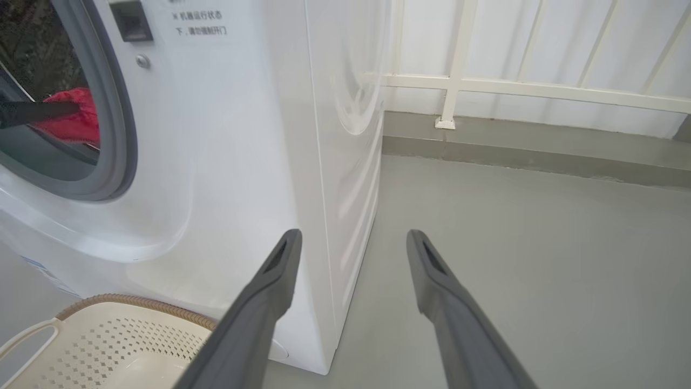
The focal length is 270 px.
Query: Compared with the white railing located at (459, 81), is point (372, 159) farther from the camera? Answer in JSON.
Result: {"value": false}
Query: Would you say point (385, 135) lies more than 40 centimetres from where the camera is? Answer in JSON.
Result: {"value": true}
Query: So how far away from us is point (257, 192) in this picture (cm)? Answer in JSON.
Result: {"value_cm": 18.9}
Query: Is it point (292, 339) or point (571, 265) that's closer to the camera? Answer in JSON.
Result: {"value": "point (292, 339)"}
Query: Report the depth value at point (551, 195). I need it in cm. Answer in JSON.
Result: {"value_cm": 81.0}
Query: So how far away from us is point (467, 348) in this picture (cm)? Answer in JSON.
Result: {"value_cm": 6.0}
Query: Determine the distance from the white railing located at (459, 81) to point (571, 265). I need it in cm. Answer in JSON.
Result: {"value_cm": 71.1}
